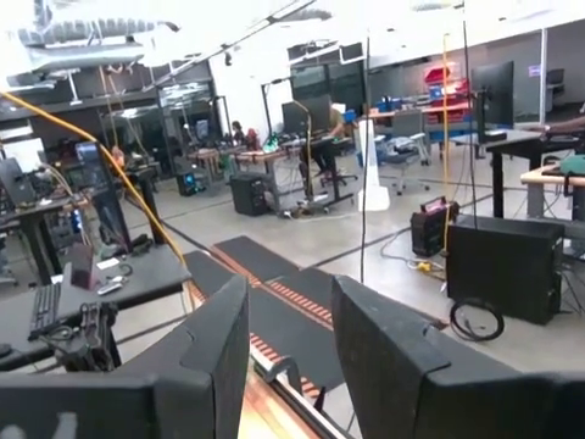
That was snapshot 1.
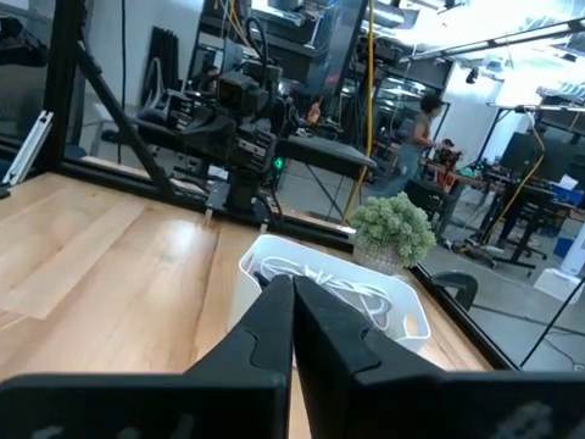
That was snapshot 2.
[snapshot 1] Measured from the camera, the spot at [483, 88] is 3.0 m away.
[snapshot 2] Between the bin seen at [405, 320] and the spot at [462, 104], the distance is 5.5 m.
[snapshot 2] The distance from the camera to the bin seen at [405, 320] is 0.5 m.
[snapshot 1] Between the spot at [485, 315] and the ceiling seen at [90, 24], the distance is 4.8 m.
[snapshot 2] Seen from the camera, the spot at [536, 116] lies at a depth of 5.1 m.
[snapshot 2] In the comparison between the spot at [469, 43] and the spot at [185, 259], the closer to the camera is the spot at [185, 259].
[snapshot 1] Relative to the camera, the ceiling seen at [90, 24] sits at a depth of 4.3 m.
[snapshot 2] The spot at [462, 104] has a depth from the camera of 5.3 m.
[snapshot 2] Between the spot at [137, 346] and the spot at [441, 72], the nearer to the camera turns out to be the spot at [137, 346].
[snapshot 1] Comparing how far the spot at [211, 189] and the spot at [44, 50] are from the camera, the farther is the spot at [211, 189].
